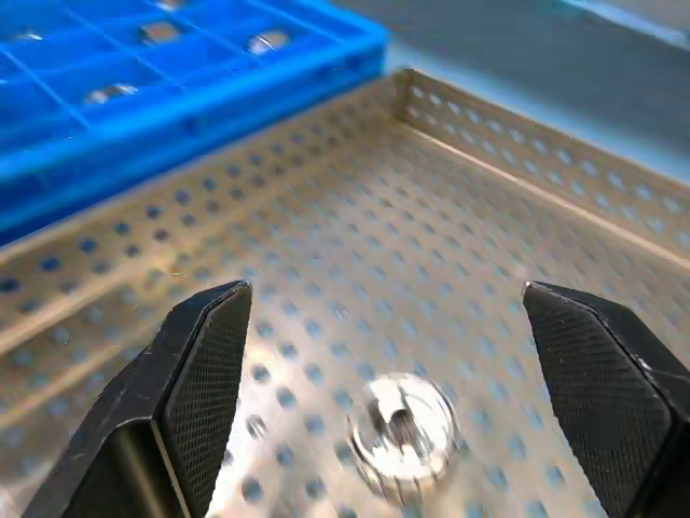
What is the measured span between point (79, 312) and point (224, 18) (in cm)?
25.8

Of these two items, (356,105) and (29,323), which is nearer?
(29,323)

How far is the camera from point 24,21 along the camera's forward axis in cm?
28.9

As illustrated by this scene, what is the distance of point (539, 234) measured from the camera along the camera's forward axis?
0.233 meters

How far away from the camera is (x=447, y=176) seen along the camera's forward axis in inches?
10.35

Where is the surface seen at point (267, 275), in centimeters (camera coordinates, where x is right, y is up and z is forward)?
(-3.2, -0.9, 20.4)

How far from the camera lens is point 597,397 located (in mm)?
72

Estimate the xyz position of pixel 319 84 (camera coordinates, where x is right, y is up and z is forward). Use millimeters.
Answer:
(-9, 98, 241)

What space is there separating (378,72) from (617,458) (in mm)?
252

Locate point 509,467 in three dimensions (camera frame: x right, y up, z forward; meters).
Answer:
(0.062, -0.075, 0.149)

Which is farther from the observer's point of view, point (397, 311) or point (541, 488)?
point (397, 311)

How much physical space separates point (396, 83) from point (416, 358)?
18.2cm

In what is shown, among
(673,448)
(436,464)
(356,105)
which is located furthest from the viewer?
(356,105)

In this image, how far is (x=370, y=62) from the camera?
257 millimetres

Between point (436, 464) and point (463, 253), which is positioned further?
point (463, 253)

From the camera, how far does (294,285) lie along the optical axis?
0.659ft

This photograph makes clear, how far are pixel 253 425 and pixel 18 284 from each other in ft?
0.348

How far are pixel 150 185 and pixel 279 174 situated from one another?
0.248ft

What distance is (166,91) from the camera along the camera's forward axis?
23.8cm

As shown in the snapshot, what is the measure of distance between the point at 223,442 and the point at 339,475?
82 millimetres

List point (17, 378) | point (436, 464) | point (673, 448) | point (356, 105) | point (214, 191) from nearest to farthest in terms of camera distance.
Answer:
point (673, 448), point (436, 464), point (17, 378), point (214, 191), point (356, 105)

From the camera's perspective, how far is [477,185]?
259 millimetres

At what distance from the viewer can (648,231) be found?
0.227m
